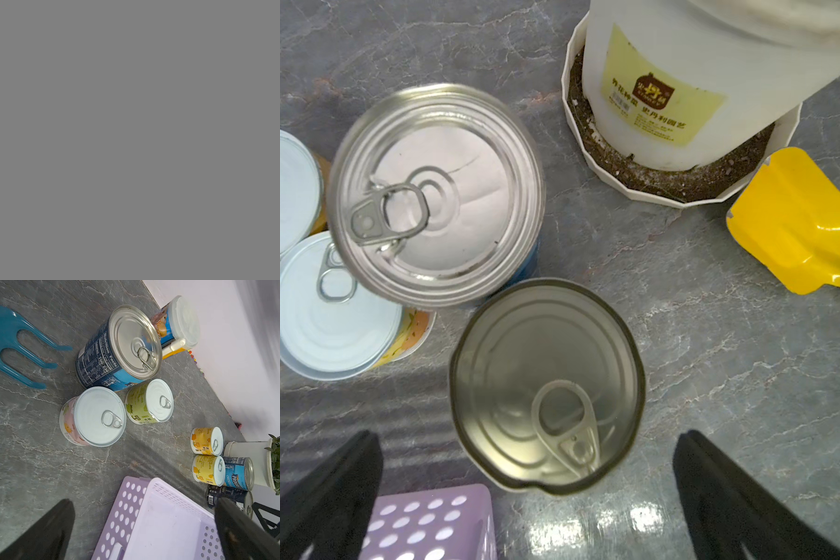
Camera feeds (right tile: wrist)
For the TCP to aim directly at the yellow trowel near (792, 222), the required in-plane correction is 7.1 in to the right and 0.8 in up.
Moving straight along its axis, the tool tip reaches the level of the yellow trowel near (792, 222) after 5.7 in.
